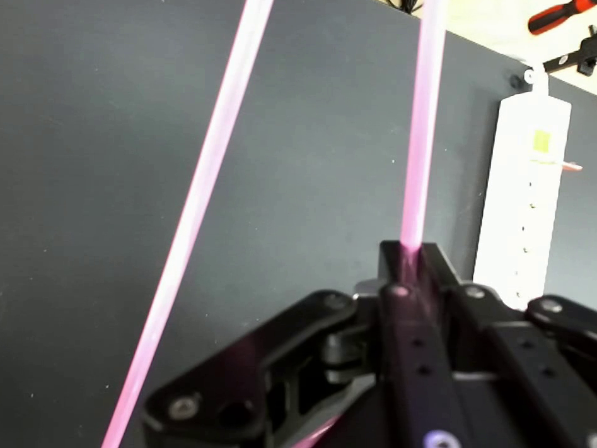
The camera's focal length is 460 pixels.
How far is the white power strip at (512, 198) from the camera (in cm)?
41.5
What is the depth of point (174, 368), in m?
0.343
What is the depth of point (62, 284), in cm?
31.4
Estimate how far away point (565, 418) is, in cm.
7.5
